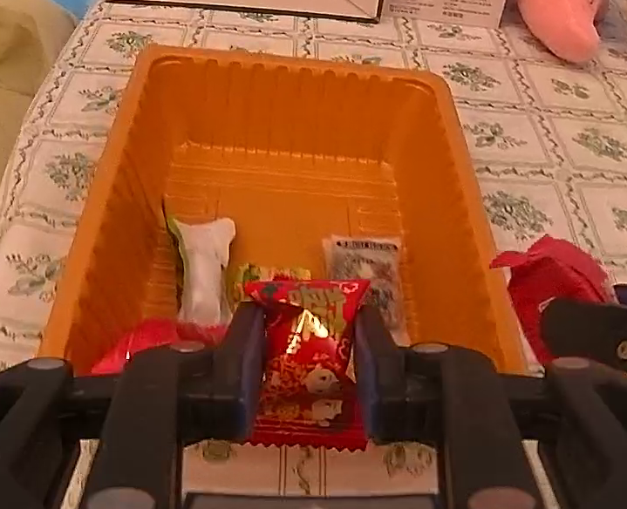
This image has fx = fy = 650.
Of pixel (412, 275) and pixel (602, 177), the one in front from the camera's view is pixel (412, 275).
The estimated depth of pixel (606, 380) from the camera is 0.09 m.
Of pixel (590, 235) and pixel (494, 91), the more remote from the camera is pixel (494, 91).
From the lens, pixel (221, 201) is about 0.42 m away.
